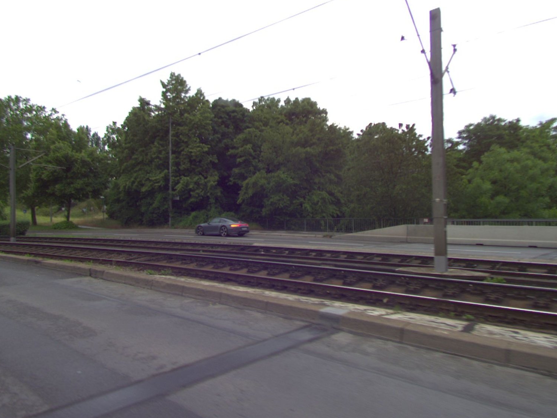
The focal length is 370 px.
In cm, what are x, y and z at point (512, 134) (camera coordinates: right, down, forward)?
(1821, -564, 3031)

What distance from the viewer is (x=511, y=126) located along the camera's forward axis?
29950 millimetres

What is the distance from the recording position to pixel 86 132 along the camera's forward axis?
44.3 metres

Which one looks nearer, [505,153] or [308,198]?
[505,153]

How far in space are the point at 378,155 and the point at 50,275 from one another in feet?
71.9

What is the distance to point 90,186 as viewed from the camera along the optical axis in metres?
41.3

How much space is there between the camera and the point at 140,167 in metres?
37.0

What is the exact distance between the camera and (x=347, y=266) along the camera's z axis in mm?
9542

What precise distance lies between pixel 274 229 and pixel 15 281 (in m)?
24.3

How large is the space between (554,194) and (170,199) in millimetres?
30863

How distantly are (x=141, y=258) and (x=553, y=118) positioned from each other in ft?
135

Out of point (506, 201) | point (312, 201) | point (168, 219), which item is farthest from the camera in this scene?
point (168, 219)

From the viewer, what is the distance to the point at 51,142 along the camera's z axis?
41426 millimetres

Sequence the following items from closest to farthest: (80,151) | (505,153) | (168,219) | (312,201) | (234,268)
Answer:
(234,268)
(505,153)
(312,201)
(168,219)
(80,151)

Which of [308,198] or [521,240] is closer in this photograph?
[521,240]

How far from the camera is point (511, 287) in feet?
22.2

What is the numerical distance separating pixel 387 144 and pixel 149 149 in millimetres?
24156

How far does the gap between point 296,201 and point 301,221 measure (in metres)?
2.10

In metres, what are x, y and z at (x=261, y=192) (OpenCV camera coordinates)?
(-1.58, -1.45, 33.06)

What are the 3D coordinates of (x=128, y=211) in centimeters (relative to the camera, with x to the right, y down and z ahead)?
(-1657, 24, 4023)

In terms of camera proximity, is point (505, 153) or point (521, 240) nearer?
point (521, 240)

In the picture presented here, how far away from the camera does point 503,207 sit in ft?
72.0

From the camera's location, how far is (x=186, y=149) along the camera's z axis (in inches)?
1379
